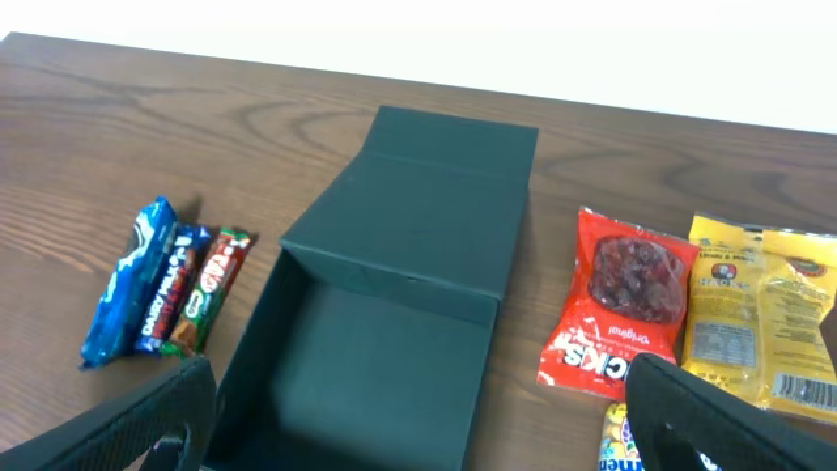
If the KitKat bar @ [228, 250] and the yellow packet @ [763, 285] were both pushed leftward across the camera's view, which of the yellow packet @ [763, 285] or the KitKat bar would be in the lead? the KitKat bar
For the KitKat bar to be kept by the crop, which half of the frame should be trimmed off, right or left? right
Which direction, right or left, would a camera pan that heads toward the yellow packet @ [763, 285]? right
